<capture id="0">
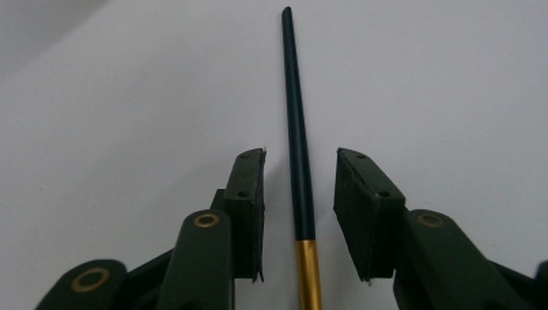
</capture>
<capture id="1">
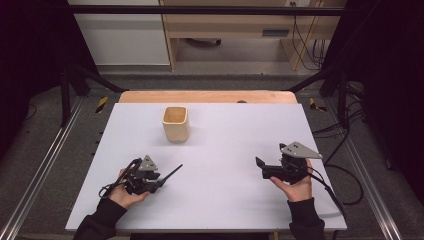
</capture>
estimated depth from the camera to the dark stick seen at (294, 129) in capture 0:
127 mm.
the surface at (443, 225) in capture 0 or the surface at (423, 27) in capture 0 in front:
The surface at (443, 225) in capture 0.
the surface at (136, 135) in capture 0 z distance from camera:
130 mm.
